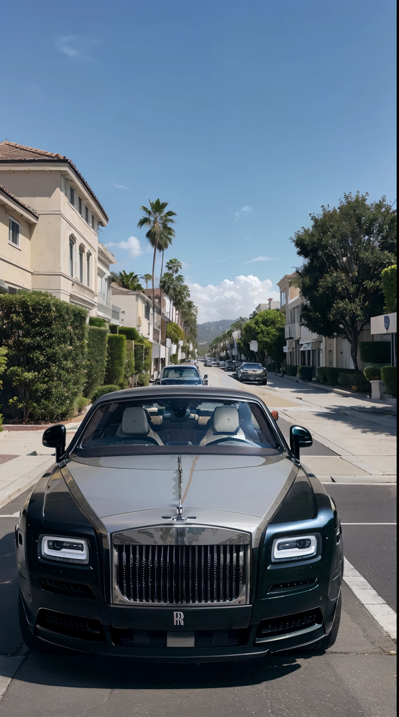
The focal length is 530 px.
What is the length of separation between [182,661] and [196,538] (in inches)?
24.4

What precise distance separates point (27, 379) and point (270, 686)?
12.6 metres

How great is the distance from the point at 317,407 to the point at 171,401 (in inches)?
728

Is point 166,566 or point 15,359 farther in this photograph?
point 15,359

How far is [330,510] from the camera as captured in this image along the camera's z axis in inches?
125

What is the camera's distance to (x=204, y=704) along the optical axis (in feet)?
9.04

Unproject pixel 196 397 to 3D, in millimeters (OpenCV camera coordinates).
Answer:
(-27, 339, 4559)

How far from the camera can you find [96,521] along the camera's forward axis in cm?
286

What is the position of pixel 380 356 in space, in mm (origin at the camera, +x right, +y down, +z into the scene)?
(9902, -82, 28969)

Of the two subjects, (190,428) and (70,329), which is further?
(70,329)

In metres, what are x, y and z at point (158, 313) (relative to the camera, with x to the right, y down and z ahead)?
(-5.35, -5.96, 69.56)

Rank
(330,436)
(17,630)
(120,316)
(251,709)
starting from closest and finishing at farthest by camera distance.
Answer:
1. (251,709)
2. (17,630)
3. (330,436)
4. (120,316)

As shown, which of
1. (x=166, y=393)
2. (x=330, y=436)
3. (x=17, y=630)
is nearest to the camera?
(x=17, y=630)

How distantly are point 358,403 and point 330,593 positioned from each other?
71.1ft

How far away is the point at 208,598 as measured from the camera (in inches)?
108

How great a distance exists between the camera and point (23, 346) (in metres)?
14.6

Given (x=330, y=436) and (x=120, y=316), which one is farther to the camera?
(x=120, y=316)

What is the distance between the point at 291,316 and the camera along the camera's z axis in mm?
61938

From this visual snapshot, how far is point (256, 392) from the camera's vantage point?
29.2 meters

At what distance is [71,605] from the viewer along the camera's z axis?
9.09 feet

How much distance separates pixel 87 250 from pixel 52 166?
6473mm

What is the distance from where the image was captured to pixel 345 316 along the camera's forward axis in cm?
3228

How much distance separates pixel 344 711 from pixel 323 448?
9.19m
